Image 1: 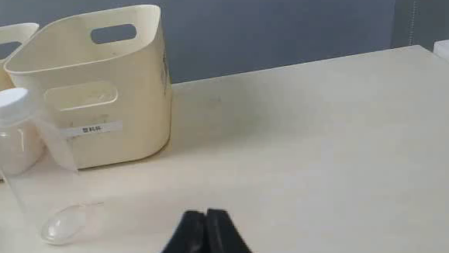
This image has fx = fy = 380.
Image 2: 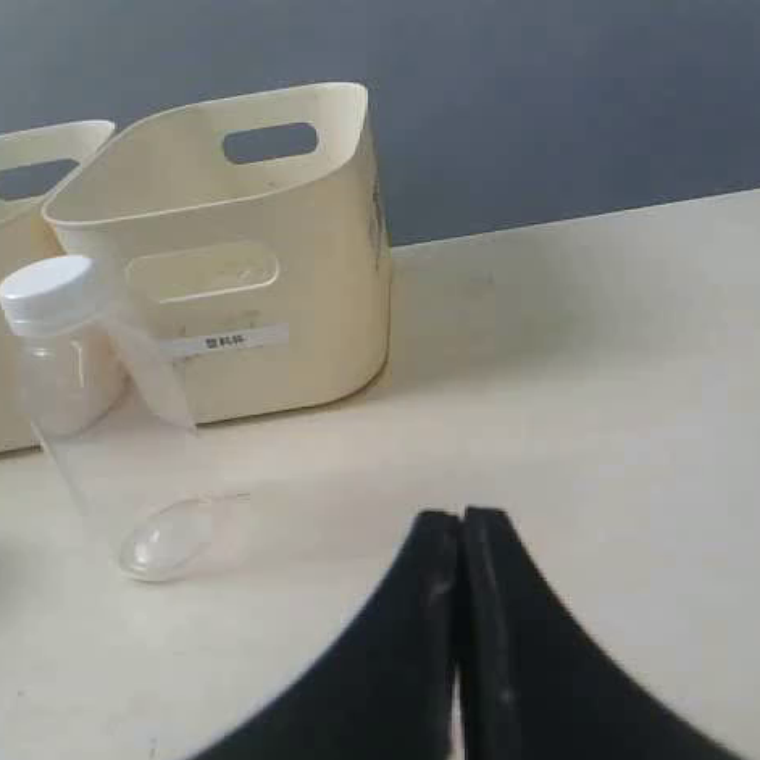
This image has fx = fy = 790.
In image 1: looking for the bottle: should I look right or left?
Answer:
Left
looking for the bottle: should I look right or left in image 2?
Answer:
Left
